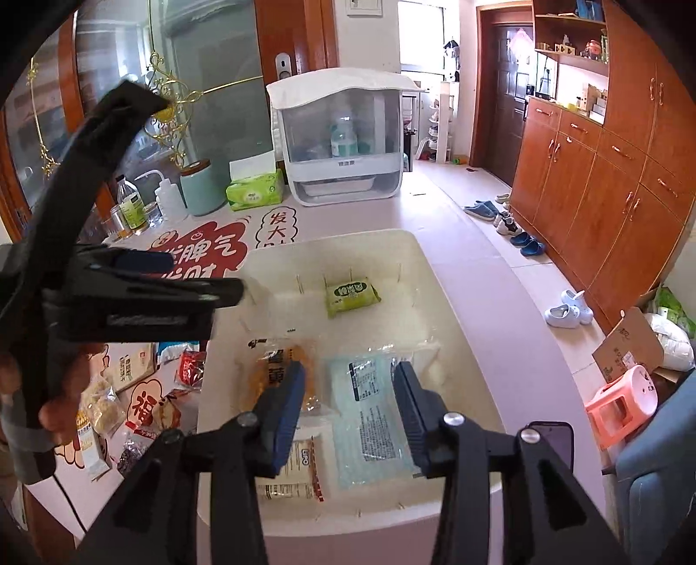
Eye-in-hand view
<question>How far away does the spot at pixel x=376, y=433 sit from the point where this was shot?</question>
<answer>Around 22.1 cm.</answer>
<question>Guess how far the spot at pixel x=274, y=277 is from the lens.</question>
<answer>Around 36.0 cm.</answer>
<question>Is the spot at pixel x=338, y=138 set back farther from the camera than the spot at pixel x=183, y=391?</question>
<answer>Yes.</answer>
<question>Looking from the camera, how much further away is the spot at pixel x=215, y=129 than the spot at pixel x=324, y=520?</question>
<answer>Around 36.7 cm.</answer>
<question>Does the spot at pixel x=125, y=321 fall at a range of less than 20 cm from the camera?</question>
<answer>Yes.</answer>
<question>How far does the spot at pixel x=183, y=391 sit from the spot at pixel x=125, y=321?</question>
<answer>Around 21.9 cm.</answer>
